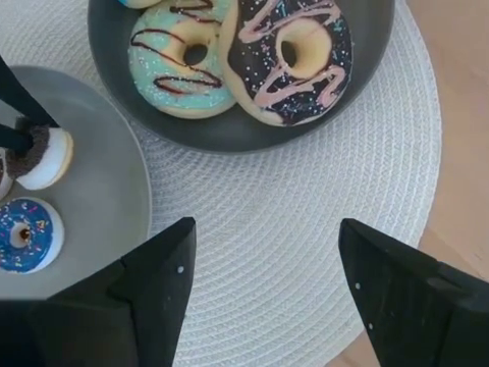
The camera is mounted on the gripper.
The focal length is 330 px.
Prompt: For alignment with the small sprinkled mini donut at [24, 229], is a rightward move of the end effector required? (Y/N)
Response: N

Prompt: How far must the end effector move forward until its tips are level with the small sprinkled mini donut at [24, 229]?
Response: Estimated 9.3 centimetres.

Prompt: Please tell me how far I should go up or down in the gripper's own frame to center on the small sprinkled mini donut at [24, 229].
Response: Shift 4.6 centimetres down.

